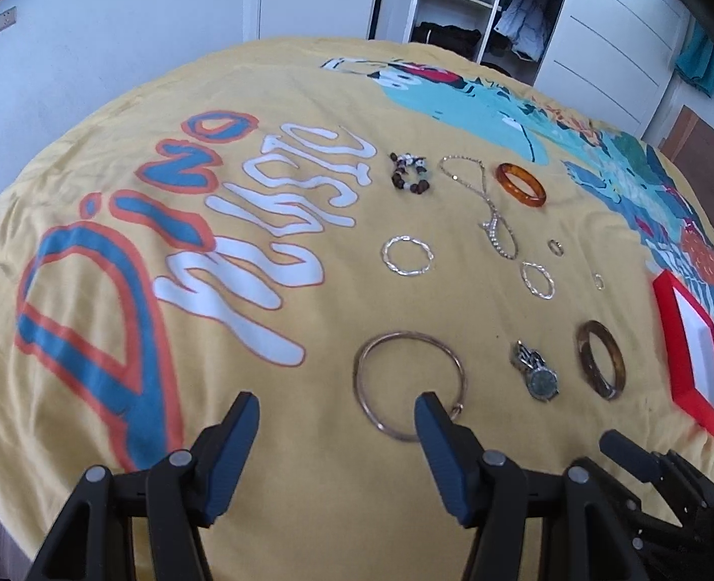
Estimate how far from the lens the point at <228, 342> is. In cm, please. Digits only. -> 15.6
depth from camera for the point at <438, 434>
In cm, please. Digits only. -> 8.7
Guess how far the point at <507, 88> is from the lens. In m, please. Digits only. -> 0.748
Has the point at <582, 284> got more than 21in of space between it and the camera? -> no
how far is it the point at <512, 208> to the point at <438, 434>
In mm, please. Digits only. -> 302
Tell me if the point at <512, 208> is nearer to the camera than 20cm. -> no
